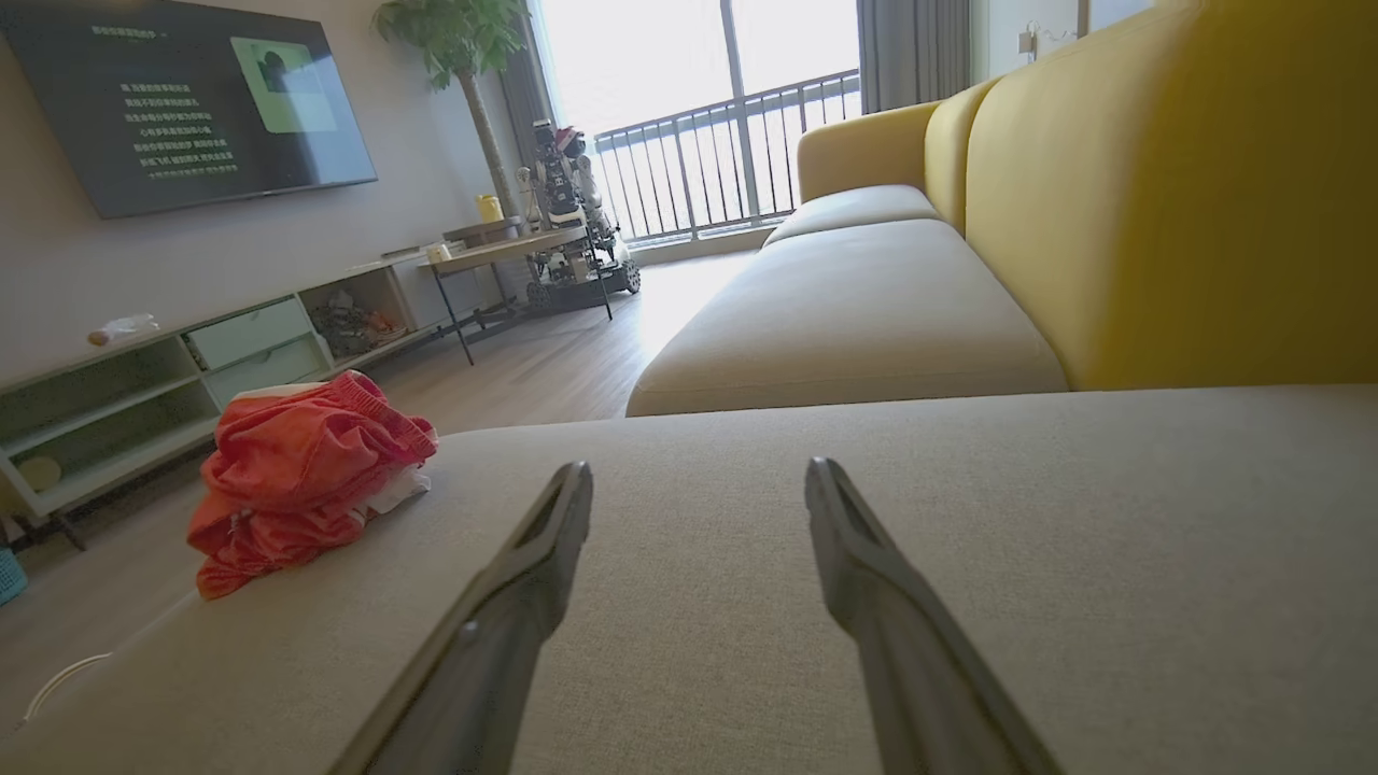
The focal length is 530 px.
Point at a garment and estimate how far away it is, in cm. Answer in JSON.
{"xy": [301, 473], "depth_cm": 38.7}
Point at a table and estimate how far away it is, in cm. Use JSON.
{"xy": [507, 254], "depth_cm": 230.9}
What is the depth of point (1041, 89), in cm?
77.1
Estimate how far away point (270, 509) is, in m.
0.403
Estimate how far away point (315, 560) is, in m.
0.426
